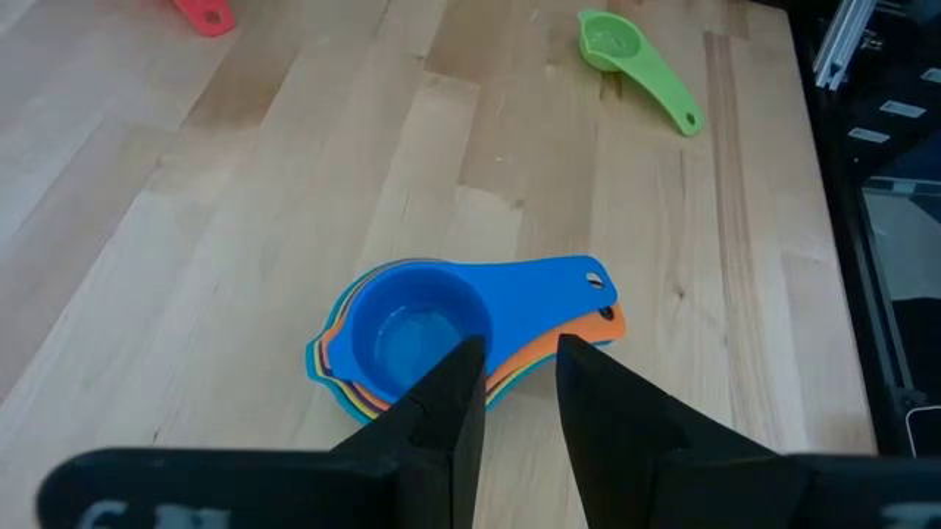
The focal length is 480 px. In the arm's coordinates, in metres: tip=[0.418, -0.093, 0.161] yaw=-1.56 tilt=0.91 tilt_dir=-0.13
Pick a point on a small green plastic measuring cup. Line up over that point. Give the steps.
Small green plastic measuring cup: pixel (615, 46)
Going straight down, the gripper lands at: (441, 467)
Offset right in the picture ≈ 0.126 m
Offset up in the picture ≈ 0.318 m
Picture right, in the arm's axes = (cos(yaw), sin(yaw)) = (cos(-1.56), sin(-1.56)) = (0.011, -1.000)
Picture up, in the arm's axes = (-sin(yaw), cos(yaw)) = (1.000, 0.011)
Move = offset right · picture right + offset up · picture up = 0.126 · (0.011, -1.000) + 0.318 · (1.000, 0.011) = (0.319, -0.123) m
Target = tip + move = (0.418, -0.093) + (0.319, -0.123) = (0.737, -0.216) m
Distance to move = √(0.319² + (-0.123)²) = 0.342 m
Lined up to begin with (within 0.02 m)? 0.342 ≥ 0.02, so no
